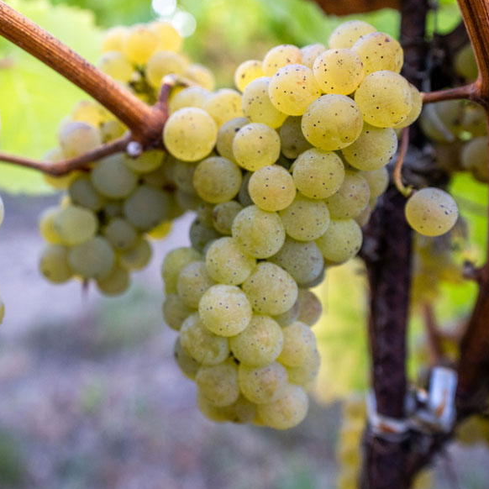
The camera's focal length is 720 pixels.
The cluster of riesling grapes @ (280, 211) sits 16.9cm from the camera.
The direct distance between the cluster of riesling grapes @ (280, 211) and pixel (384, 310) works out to 8.4cm.
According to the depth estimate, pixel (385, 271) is 22.7cm from the camera.
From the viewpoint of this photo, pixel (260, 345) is 16.3cm away.
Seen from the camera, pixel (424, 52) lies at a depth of 21.5cm.
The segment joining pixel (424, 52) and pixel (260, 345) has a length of 10.7cm.
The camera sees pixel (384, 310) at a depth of 23.1cm.
